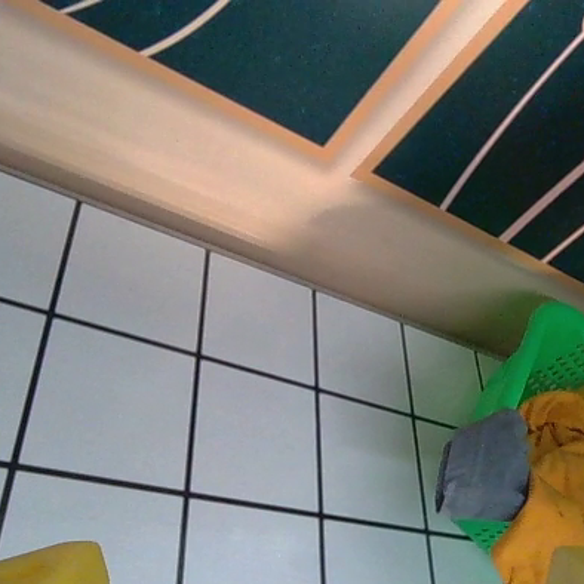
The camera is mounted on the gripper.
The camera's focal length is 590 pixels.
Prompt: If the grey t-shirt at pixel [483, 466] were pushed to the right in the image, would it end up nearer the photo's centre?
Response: No

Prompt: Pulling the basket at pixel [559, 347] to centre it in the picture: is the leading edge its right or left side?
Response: Left

